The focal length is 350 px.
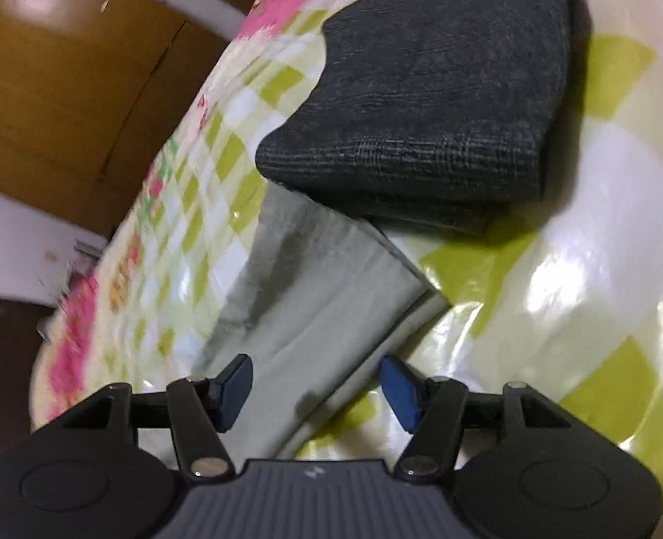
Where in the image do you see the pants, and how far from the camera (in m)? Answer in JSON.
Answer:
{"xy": [314, 301], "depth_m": 0.202}

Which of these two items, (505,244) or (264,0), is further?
(264,0)

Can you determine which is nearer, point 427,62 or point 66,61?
point 427,62

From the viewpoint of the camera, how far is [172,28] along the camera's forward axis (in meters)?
1.608

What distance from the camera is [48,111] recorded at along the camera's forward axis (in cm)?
156.0

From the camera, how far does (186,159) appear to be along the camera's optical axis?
0.577 meters

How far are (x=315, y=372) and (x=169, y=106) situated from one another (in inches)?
89.84

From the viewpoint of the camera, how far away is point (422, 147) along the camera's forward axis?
5.11 inches

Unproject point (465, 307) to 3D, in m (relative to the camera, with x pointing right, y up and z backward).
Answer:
(0.057, -0.016, -0.143)

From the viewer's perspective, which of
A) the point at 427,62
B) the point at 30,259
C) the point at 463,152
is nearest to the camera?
the point at 463,152

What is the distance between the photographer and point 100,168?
196.4 cm

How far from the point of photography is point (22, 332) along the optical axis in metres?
1.194

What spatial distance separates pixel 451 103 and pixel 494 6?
71mm

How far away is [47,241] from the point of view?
184.8 cm

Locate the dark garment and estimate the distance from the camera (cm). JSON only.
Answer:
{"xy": [434, 91], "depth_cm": 15.9}

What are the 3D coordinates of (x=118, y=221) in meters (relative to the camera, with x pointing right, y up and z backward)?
(-1.533, 0.353, -2.246)

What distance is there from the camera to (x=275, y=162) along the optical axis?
20.0 centimetres

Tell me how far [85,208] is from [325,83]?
8.379 ft

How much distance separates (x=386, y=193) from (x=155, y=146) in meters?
2.342

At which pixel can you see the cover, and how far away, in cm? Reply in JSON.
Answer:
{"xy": [597, 253], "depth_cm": 9.8}
